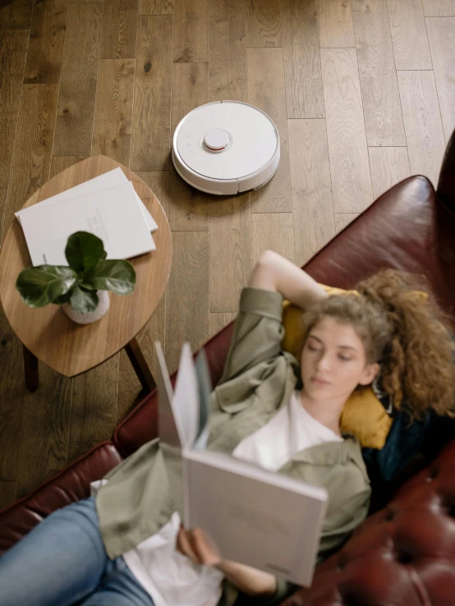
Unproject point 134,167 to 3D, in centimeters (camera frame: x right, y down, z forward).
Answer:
(-36, -52, 226)

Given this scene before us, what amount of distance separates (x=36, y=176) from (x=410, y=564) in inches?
73.7

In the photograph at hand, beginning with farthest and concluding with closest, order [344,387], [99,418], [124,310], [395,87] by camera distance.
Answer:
1. [395,87]
2. [99,418]
3. [124,310]
4. [344,387]

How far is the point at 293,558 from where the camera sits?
2.94ft

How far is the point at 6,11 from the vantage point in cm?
255

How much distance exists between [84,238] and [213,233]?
896mm

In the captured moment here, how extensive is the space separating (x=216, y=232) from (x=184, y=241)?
121 mm

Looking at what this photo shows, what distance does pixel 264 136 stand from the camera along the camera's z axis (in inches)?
85.4

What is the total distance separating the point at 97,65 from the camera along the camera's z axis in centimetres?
244

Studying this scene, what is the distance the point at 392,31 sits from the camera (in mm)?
2488

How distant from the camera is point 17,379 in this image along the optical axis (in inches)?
76.1

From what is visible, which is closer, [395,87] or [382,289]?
[382,289]

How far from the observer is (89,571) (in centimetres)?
124

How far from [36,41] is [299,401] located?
2.01 m

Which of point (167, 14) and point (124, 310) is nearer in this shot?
point (124, 310)

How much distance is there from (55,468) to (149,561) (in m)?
0.68

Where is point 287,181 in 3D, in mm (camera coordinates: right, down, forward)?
(225, -461, 2232)

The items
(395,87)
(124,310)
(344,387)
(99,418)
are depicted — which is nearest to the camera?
(344,387)

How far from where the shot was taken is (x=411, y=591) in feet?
3.04

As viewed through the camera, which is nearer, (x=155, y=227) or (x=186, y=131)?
(x=155, y=227)

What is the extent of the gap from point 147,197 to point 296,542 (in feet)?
3.50

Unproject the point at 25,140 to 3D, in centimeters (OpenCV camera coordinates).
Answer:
(-79, -63, 231)

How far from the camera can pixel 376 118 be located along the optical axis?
2.34 metres
